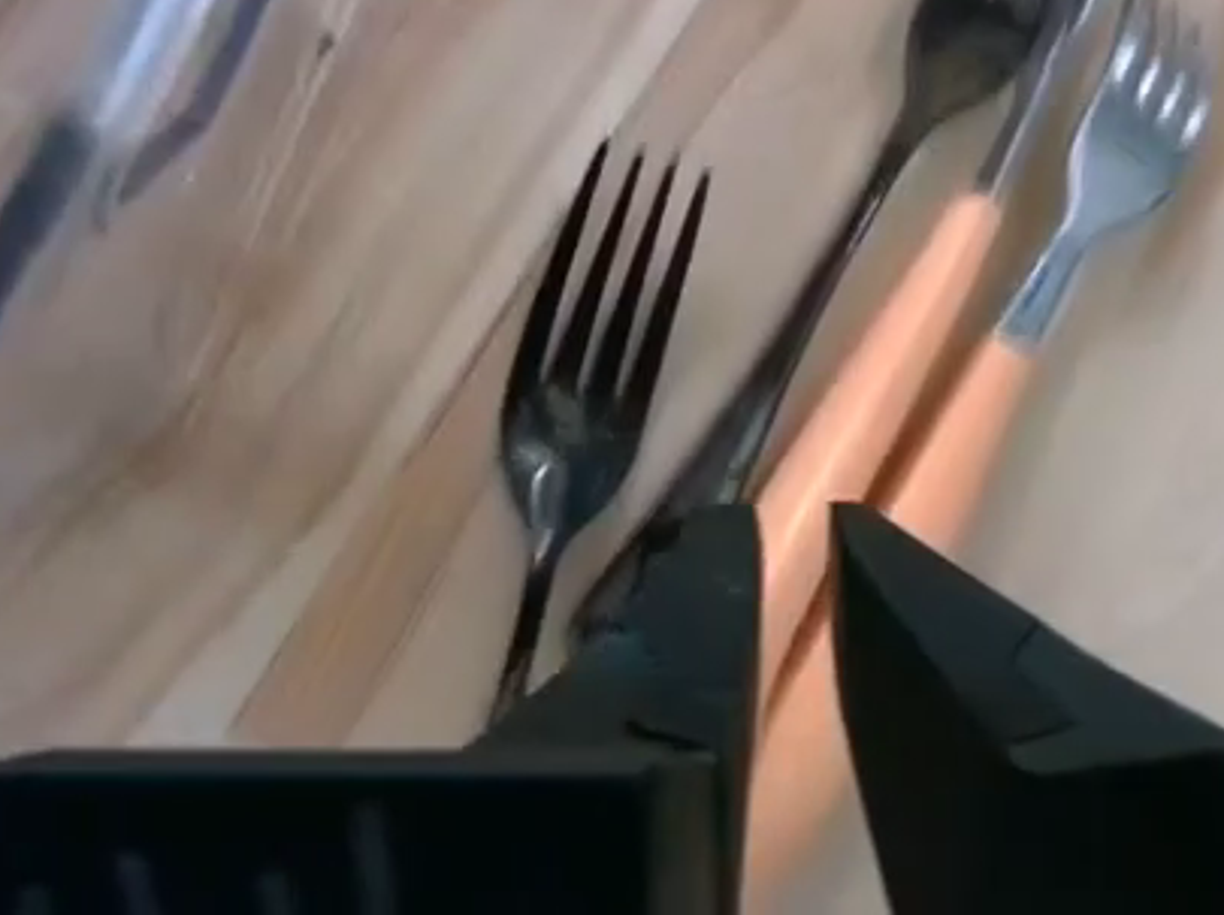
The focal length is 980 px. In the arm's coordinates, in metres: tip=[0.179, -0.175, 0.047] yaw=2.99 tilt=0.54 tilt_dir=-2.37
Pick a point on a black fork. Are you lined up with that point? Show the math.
Black fork: pixel (584, 388)
Where the gripper would land: (646, 515)
Offset right in the picture ≈ -0.011 m
Offset up in the picture ≈ 0.022 m
Picture right, in the arm's axes = (cos(yaw), sin(yaw)) = (cos(2.99), sin(2.99)) = (-0.989, 0.151)
Picture up, in the arm's axes = (-sin(yaw), cos(yaw)) = (-0.151, -0.989)
Move = offset right · picture right + offset up · picture up = -0.011 · (-0.989, 0.151) + 0.022 · (-0.151, -0.989) = (0.008, -0.023) m
Goal = tip + move = (0.179, -0.175) + (0.008, -0.023) = (0.187, -0.198) m
Distance to move = √(0.008² + (-0.023)²) = 0.024 m
Lined up (within 0.02 m)? 0.024 ≥ 0.02, so no
